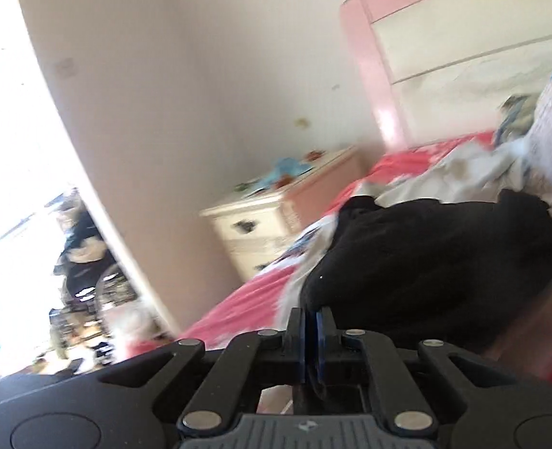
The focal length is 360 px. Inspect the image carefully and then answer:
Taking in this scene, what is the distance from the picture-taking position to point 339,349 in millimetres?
96

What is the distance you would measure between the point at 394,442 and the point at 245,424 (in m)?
0.027

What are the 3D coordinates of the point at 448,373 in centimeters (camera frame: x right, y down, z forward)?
(3.9, 3.4, 7.1)

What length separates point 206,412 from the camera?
0.206ft

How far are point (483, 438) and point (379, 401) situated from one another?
0.074 feet

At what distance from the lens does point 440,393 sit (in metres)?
0.069

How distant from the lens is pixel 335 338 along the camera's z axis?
100 mm

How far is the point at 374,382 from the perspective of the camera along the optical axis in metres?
0.070

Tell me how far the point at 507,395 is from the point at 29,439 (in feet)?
0.319

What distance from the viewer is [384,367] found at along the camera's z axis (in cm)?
7.6

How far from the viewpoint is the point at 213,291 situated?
5.274ft

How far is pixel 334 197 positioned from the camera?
116.5 cm

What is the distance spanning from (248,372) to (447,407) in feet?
0.152

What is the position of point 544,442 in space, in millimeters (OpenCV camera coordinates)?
(48, 39, 42)

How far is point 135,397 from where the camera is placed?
0.065m

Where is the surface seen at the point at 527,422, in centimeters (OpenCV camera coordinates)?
(4.8, 3.7, 4.8)
